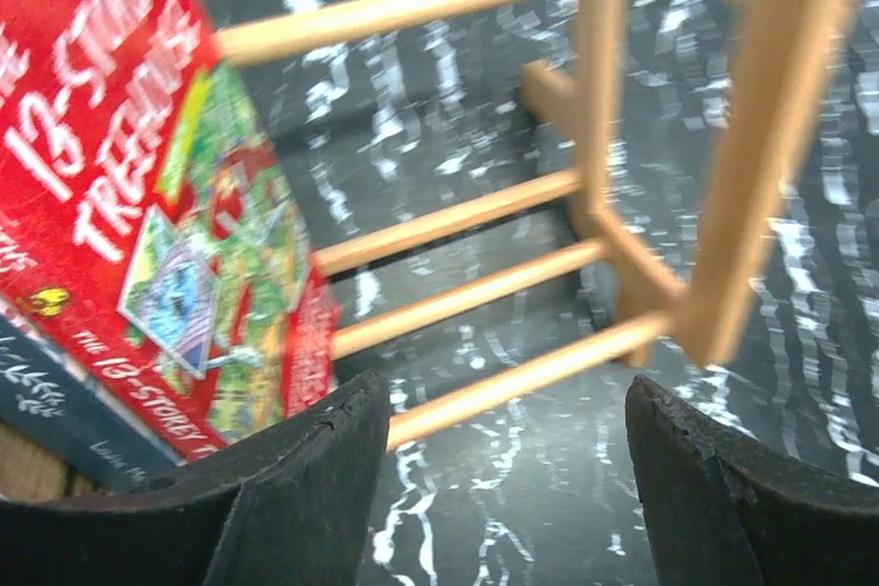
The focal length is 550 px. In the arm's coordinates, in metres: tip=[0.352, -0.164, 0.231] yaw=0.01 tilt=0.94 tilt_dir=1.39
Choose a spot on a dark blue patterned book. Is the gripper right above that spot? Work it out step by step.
Dark blue patterned book: pixel (49, 400)
Where the gripper would land: (425, 350)
Gap right in the image ≈ -0.111 m
Gap up in the image ≈ -0.005 m
Image right, in the arm's axes = (cos(yaw), sin(yaw)) = (cos(0.01), sin(0.01)) = (1.000, 0.010)
Image up, in the arm's axes = (-sin(yaw), cos(yaw)) = (-0.010, 1.000)
Move = gap right × image right + gap up × image up = -0.111 × (1.000, 0.010) + (-0.005) × (-0.010, 1.000) = (-0.111, -0.006) m
New position = tip + move = (0.352, -0.164) + (-0.111, -0.006) = (0.241, -0.170) m
Length of the move = √((-0.111)² + (-0.006)²) = 0.111 m
Lined up (within 0.02 m)? 0.111 ≥ 0.02, so no
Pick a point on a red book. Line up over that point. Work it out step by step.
Red book: pixel (147, 242)
Where the gripper would land: (425, 350)
Gap right in the image ≈ -0.093 m
Gap up in the image ≈ 0.036 m
Image right, in the arm's axes = (cos(yaw), sin(yaw)) = (cos(0.01), sin(0.01)) = (1.000, 0.010)
Image up, in the arm's axes = (-sin(yaw), cos(yaw)) = (-0.010, 1.000)
Move = gap right × image right + gap up × image up = -0.093 × (1.000, 0.010) + 0.036 × (-0.010, 1.000) = (-0.093, 0.035) m
New position = tip + move = (0.352, -0.164) + (-0.093, 0.035) = (0.259, -0.129) m
Length of the move = √((-0.093)² + 0.035²) = 0.099 m
Already lined up (within 0.02 m)? 0.099 ≥ 0.02, so no
